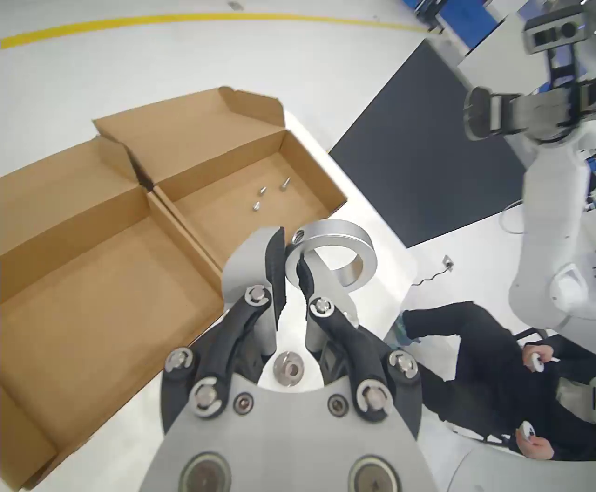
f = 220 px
In the actual world, the spot at [487, 393] is how far from the spot at [502, 416]?
About 9.0 cm.
In the actual world, the spot at [57, 324] is how far from the spot at [501, 393]?
About 129.6 cm.
In the actual world, the spot at [82, 118] is how far from the spot at [252, 124]?
About 120.7 cm.
Find the depth of the spot at [252, 124].
About 50.8 cm.
Report the depth value at the spot at [82, 118].
About 106.9 cm.
